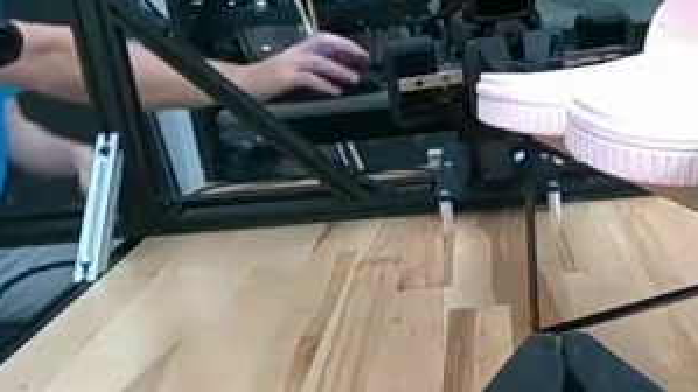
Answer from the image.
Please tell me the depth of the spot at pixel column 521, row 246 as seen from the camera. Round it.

Approximately 65 centimeters.

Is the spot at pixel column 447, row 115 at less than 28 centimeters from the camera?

nope

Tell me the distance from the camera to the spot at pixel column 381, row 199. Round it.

Approximately 78 centimeters.

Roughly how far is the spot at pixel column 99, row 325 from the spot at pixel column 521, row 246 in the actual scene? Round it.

It comes to 35 centimeters.

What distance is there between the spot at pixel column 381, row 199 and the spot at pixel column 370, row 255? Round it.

Approximately 11 centimeters.

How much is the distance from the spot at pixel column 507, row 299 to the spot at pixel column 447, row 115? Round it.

approx 15 centimeters

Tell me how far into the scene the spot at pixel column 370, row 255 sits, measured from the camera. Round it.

About 68 centimeters.

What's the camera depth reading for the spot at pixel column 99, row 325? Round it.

About 63 centimeters.

